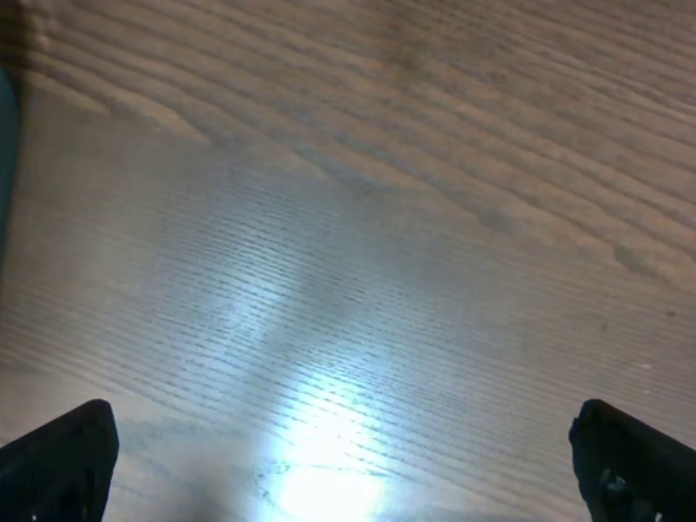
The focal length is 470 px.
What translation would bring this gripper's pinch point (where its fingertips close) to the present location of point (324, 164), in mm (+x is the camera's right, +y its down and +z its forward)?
(-12, -89, 175)

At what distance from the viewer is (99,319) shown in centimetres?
30.5

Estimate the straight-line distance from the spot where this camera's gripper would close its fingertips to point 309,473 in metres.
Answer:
0.261

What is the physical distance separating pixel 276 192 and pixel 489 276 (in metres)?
0.136

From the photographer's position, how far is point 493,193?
10.58 inches

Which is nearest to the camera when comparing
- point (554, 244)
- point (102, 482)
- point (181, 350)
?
point (102, 482)

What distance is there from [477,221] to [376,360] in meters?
0.107

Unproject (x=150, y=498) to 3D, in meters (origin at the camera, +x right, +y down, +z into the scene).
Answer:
(-0.146, 0.175, 0.343)

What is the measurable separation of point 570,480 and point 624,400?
6.7 cm

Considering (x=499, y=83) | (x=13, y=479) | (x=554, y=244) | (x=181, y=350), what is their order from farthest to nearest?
(x=181, y=350) → (x=554, y=244) → (x=499, y=83) → (x=13, y=479)

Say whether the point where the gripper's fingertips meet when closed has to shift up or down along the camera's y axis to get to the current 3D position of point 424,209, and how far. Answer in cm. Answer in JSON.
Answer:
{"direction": "up", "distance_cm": 6.4}

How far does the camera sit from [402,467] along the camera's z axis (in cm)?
32.2

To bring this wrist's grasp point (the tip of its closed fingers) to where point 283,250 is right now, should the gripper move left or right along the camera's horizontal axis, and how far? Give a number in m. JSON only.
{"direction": "left", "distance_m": 0.037}

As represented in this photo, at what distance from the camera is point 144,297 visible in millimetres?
299

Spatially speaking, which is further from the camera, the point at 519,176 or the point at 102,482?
the point at 519,176

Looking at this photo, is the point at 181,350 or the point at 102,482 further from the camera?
the point at 181,350

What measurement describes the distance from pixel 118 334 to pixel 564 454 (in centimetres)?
30.6

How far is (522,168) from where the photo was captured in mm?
264

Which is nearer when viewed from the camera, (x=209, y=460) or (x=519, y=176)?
(x=519, y=176)

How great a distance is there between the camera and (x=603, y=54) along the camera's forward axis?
0.809ft

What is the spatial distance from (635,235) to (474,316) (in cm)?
10.2

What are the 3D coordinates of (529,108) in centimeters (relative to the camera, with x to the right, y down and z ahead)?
(9.9, -8.3, 25.6)

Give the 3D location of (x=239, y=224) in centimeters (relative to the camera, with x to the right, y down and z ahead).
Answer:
(-6.5, -2.2, 28.3)

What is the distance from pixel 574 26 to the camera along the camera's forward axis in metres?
0.244

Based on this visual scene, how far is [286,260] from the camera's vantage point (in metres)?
0.287

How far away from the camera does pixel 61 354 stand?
0.314 m
